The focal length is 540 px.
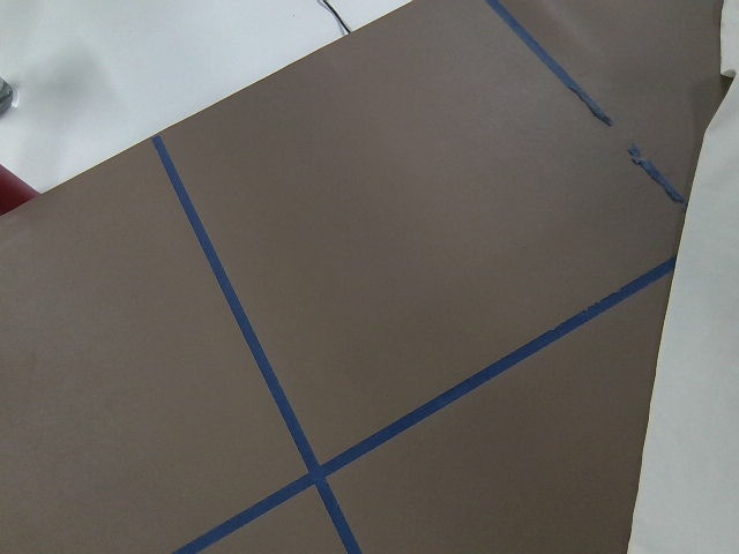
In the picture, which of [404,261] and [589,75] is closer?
[404,261]

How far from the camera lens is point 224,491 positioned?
0.445 metres

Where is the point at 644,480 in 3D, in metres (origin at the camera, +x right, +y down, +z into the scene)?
(0.211, 0.154, 0.412)

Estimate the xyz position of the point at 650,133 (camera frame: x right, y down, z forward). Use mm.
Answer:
(271, -142, 518)

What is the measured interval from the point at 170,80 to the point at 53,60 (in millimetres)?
198

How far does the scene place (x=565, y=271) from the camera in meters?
0.479

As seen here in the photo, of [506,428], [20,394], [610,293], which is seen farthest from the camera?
[20,394]

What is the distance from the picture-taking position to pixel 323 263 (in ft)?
1.672

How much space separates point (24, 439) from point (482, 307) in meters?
0.427

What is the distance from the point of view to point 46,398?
0.494 metres

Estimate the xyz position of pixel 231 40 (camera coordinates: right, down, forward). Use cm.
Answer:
(-19.6, -33.8, 75.9)

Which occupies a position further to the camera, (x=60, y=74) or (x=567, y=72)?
(x=60, y=74)

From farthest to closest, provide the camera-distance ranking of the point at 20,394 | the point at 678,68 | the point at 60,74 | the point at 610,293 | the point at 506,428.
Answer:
the point at 60,74 > the point at 678,68 > the point at 20,394 > the point at 610,293 > the point at 506,428

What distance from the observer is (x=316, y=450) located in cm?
44.9

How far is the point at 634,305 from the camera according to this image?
0.461 meters

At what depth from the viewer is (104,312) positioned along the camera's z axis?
0.518 meters

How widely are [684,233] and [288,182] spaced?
0.374m

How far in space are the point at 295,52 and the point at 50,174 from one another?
1.196ft

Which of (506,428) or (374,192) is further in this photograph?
(374,192)

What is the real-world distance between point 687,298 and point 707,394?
0.081 metres

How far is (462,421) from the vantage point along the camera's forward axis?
443 millimetres

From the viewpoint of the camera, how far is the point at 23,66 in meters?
0.787
